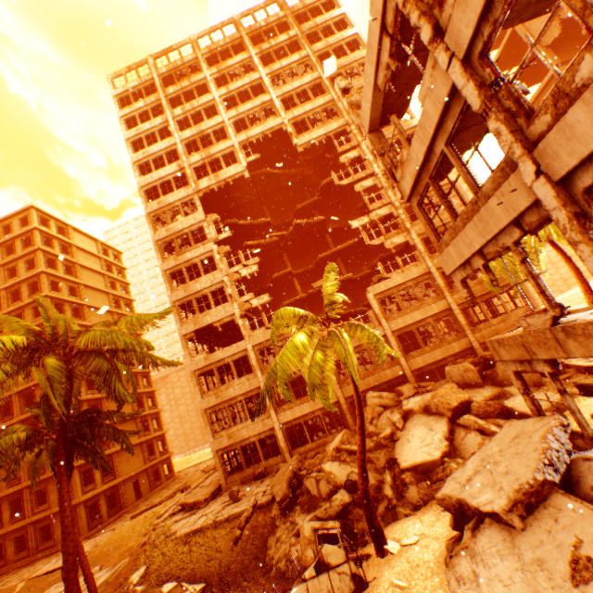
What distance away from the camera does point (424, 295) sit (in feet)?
120

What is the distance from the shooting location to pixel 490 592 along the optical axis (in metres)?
5.00

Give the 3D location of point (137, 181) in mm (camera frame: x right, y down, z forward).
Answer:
(-15065, -10936, 28109)

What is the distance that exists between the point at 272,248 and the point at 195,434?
54.3 metres

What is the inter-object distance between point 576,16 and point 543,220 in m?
2.96

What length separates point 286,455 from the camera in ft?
67.8

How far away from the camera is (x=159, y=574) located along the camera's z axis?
12.7 metres

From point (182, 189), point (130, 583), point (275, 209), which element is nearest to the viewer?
point (130, 583)

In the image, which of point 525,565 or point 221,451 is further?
point 221,451

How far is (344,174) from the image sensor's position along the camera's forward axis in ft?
91.5

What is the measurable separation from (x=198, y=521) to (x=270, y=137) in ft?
96.6

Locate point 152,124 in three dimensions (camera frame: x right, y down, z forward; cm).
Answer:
(-1431, -1707, 2945)

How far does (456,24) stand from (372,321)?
18.2 meters

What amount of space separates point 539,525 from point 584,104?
22.7 feet

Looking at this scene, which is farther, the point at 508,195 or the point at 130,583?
the point at 130,583

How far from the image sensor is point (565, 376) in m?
14.7

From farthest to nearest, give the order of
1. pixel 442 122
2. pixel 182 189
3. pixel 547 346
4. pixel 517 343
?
pixel 182 189 → pixel 517 343 → pixel 442 122 → pixel 547 346

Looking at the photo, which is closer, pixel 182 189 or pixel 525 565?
pixel 525 565

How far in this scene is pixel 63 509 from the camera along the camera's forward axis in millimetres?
9977

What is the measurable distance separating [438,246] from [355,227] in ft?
48.1

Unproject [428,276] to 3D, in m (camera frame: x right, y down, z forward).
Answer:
(9.92, -1.50, 22.27)

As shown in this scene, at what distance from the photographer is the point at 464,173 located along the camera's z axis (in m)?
7.24

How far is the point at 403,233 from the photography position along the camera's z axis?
23516 millimetres
